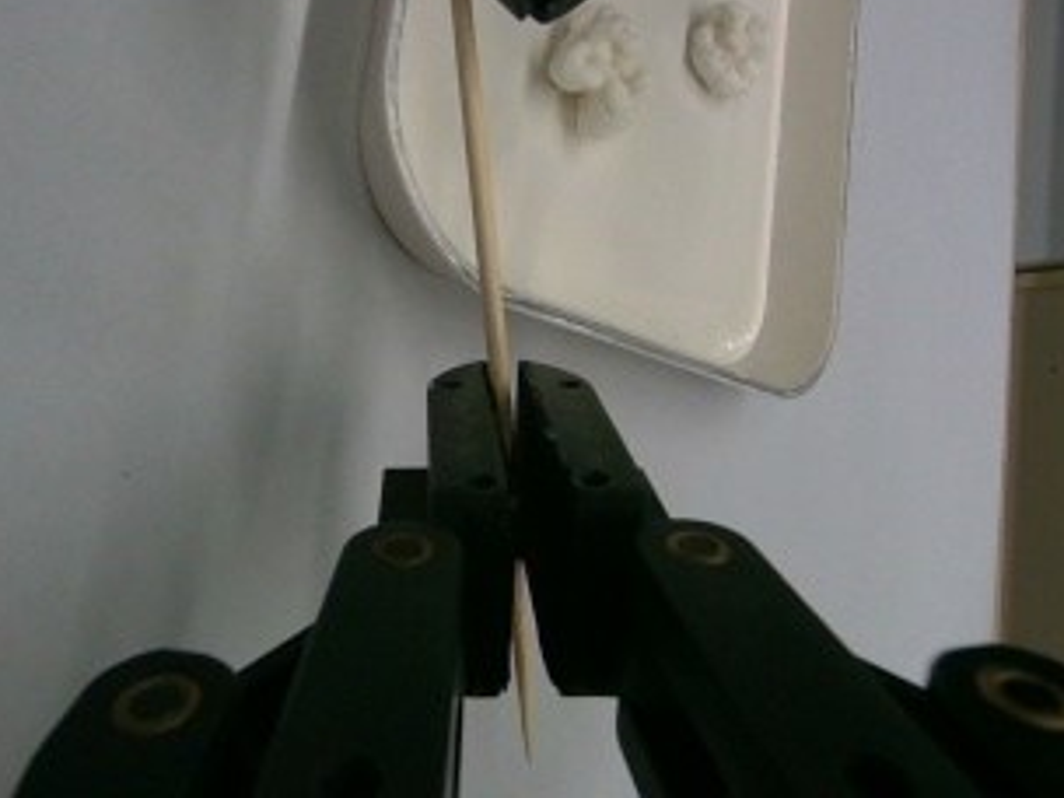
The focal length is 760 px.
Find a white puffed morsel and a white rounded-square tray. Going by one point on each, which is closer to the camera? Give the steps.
White puffed morsel: pixel (596, 71), depth ≈ 14.8 cm
White rounded-square tray: pixel (670, 222), depth ≈ 18.2 cm
Compare the depths: 14.8 < 18.2
Answer: white puffed morsel
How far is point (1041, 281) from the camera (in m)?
1.128
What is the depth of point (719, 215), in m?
0.197
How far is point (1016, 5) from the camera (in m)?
0.393
